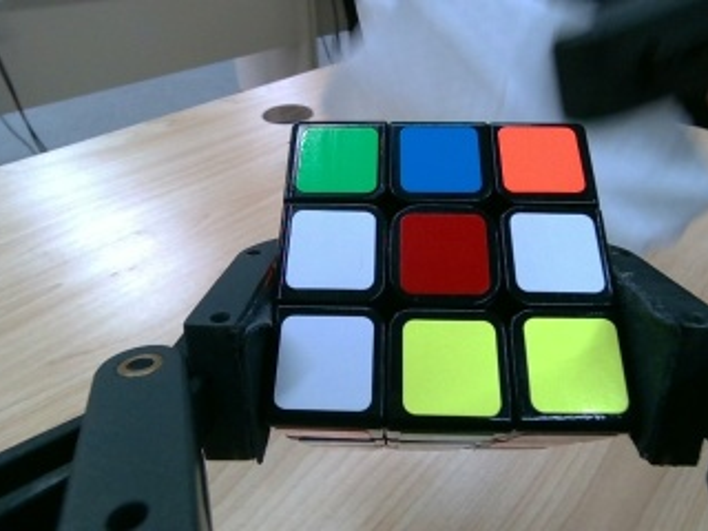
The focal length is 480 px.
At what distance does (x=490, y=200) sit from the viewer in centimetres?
8.7

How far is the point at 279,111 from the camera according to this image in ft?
1.565

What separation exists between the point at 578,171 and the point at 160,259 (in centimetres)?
26.6

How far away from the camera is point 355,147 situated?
92 mm

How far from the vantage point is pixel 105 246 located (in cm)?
31.3

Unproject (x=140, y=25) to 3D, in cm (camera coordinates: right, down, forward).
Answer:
(-61.4, -69.4, 141.7)

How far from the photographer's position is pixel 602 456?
190 millimetres

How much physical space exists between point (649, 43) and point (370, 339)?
94mm

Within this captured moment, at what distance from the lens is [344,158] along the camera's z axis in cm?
9.1

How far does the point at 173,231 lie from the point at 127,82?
1.374 metres

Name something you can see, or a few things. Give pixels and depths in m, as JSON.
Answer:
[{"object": "cube", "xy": [445, 271], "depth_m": 0.082}]

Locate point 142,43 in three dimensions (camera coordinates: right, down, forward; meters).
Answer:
(-0.618, -0.654, 1.441)

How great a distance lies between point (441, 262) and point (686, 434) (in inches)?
1.83

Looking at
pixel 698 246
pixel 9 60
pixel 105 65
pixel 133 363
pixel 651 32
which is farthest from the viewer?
pixel 105 65

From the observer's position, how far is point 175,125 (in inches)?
17.94

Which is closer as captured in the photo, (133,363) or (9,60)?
(133,363)

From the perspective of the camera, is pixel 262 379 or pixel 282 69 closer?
pixel 262 379

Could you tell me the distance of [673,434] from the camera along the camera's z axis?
70 millimetres
